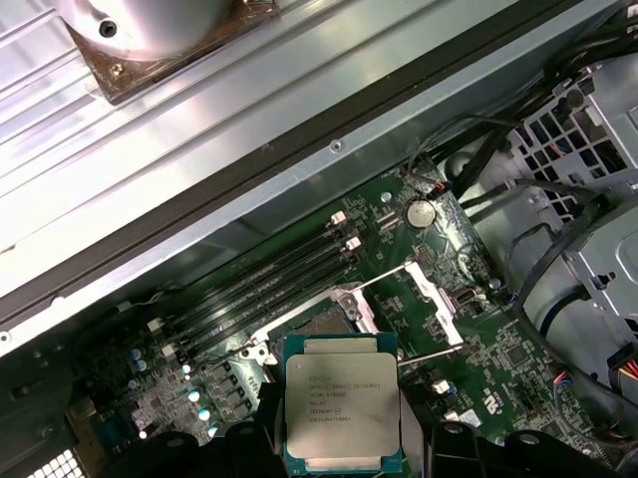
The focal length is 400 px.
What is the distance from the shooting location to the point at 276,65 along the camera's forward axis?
309 mm

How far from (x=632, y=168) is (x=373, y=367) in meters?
0.187

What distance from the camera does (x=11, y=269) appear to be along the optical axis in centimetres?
30.6

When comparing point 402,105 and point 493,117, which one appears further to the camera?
point 493,117

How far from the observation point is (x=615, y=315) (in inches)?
8.11

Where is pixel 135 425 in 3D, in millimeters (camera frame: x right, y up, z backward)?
(-133, -132, -282)

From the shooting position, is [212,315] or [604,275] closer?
[604,275]

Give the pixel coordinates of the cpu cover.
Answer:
(434,298)

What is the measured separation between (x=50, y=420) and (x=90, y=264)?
14.6 cm

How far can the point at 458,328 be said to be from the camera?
0.933 feet

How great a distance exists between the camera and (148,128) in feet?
1.016

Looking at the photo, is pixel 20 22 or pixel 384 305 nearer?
pixel 384 305

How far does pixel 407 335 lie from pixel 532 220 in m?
0.133

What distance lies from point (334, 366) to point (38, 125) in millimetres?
316

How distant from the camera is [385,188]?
0.958 feet

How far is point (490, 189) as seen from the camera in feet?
1.007

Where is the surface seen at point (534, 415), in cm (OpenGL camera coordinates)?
(15.5, -12.3, -27.9)

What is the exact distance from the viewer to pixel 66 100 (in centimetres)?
31.2
